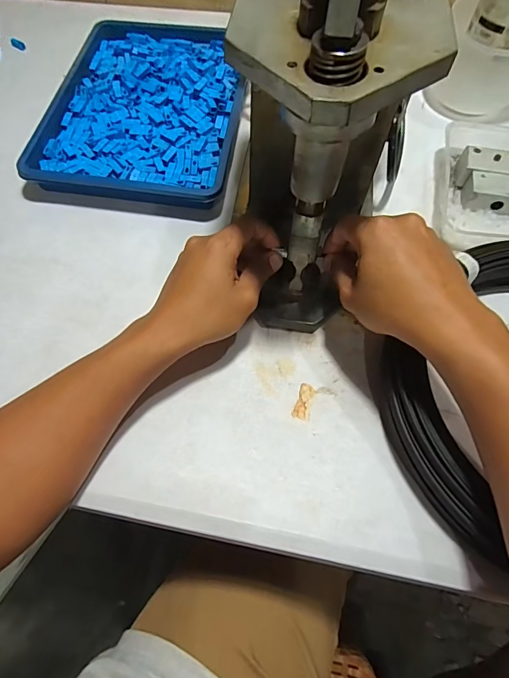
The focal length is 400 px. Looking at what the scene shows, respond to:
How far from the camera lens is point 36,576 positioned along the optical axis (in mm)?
894

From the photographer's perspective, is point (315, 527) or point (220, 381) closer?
point (315, 527)

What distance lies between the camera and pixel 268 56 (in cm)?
23.0

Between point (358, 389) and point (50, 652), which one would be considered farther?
point (50, 652)

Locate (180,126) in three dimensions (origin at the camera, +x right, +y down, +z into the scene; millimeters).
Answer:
(-94, -268, 499)

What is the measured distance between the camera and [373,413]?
36.5 centimetres

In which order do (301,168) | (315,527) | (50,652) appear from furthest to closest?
1. (50,652)
2. (315,527)
3. (301,168)

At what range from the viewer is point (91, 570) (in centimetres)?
92.1

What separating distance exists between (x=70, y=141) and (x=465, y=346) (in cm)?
49.0

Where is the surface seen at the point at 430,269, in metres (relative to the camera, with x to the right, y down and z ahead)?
(0.122, -0.049, 0.289)

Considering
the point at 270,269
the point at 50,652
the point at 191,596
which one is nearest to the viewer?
the point at 270,269

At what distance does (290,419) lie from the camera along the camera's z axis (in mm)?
360

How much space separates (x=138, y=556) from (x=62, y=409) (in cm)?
81.2

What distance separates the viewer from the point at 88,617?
885 millimetres

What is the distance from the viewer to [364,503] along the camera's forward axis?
0.33 metres

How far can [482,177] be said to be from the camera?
457mm

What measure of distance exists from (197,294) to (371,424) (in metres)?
0.19

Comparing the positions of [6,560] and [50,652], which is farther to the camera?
[50,652]

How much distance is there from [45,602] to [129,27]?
1.12 metres

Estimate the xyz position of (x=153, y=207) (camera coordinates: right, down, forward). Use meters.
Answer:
(-0.120, -0.155, 0.468)

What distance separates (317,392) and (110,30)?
1.927ft

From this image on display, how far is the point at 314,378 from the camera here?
1.245 ft

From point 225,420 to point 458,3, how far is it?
549 millimetres
